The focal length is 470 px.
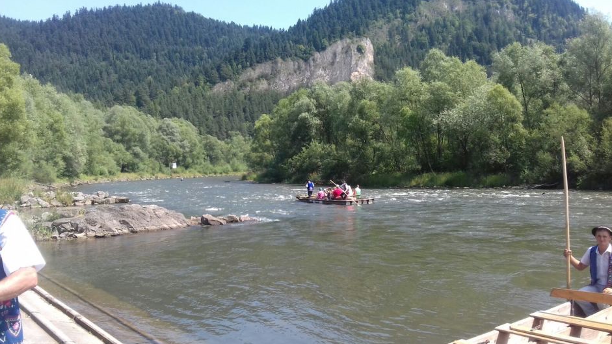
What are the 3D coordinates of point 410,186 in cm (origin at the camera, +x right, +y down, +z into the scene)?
(1115, 153, 5018)

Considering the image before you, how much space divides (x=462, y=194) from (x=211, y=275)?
28.8 m

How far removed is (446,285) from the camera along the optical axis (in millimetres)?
11789

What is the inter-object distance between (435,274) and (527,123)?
37648mm

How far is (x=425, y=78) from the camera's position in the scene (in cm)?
5770

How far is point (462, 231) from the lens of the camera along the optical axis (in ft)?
64.5

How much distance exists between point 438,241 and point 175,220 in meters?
13.4

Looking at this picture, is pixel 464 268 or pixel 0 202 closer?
pixel 464 268

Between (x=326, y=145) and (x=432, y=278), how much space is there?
52.5m

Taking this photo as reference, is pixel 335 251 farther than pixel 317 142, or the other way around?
pixel 317 142

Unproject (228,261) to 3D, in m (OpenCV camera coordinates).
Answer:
(-2.57, 2.96, 15.54)

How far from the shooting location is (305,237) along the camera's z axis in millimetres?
19815

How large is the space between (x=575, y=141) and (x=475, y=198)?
11.6m

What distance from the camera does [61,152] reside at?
208ft

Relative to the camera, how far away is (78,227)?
21.7 meters

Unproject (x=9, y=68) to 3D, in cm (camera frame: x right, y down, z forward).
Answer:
(-2333, -814, 3685)

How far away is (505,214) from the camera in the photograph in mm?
24291

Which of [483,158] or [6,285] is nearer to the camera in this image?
[6,285]

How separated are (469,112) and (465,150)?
4955 mm

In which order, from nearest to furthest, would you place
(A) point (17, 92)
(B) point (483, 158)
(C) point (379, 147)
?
1. (A) point (17, 92)
2. (B) point (483, 158)
3. (C) point (379, 147)

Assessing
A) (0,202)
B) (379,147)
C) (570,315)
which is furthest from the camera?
(379,147)

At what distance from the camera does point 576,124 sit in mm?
38637

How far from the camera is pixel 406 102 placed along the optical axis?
2068 inches
